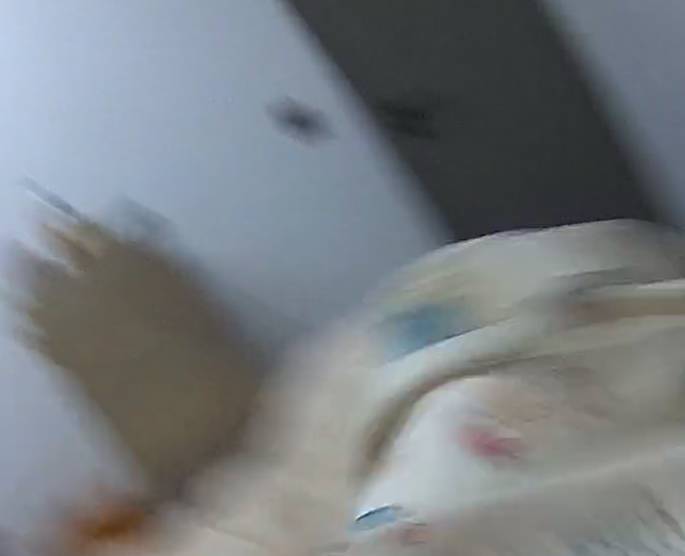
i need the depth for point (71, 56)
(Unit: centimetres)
approximately 220.6cm

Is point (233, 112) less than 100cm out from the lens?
no

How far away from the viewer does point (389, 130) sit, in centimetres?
approximately 245.2cm

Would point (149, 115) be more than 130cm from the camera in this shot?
yes

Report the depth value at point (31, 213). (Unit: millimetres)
approximately 2109mm

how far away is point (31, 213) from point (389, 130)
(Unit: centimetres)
approximately 116.3cm

